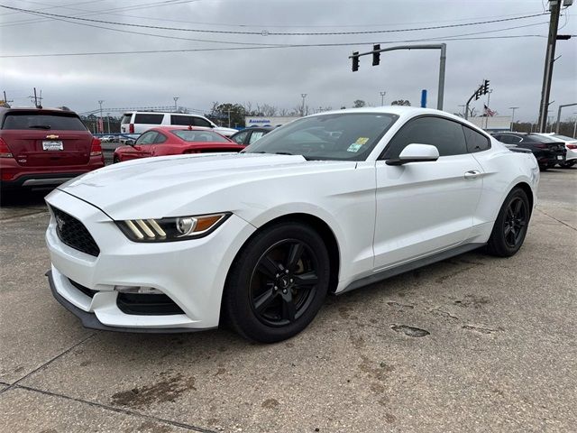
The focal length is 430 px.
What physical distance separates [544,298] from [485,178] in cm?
113

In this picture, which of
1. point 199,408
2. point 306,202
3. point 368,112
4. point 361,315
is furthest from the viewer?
point 368,112

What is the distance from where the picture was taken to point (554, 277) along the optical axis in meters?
3.84

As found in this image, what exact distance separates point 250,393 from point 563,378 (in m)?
1.63

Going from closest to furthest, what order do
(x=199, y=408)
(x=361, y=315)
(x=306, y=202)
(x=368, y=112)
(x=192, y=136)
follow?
(x=199, y=408) < (x=306, y=202) < (x=361, y=315) < (x=368, y=112) < (x=192, y=136)

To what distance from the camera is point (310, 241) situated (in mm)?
2600

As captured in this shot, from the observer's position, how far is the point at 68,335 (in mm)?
2725

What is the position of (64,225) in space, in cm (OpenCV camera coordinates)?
(-132, 5, 256)

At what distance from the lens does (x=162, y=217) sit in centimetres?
214

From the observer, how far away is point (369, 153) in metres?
3.02

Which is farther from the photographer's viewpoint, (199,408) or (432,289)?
(432,289)

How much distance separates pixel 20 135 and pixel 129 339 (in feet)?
16.7

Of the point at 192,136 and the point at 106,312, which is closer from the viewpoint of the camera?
the point at 106,312

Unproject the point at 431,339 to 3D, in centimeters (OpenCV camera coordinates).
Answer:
(88, 76, 268)

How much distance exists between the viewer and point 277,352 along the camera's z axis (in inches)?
99.0

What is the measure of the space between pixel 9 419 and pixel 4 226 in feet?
14.7

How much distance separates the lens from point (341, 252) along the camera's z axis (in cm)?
275

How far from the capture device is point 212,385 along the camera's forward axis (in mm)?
2211

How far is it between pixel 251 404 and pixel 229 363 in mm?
382

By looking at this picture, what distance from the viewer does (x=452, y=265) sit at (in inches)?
164

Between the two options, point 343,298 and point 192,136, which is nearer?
point 343,298

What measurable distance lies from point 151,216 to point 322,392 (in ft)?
3.97

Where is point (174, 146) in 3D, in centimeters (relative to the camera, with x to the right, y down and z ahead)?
(-216, -132, 821)
